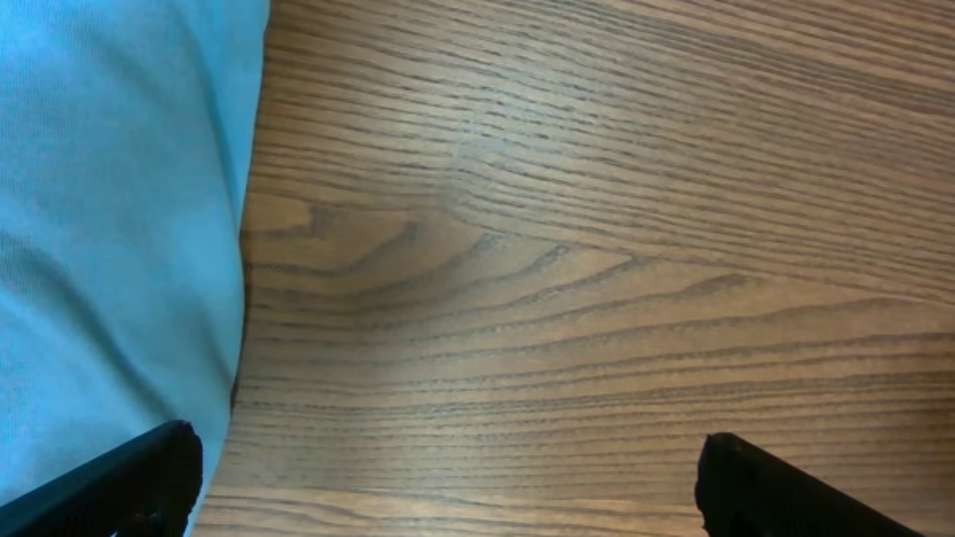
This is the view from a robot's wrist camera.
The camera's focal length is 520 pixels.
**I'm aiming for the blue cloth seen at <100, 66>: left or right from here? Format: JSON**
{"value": "left"}

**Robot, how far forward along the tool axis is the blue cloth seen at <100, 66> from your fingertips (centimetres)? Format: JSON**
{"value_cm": 9.7}

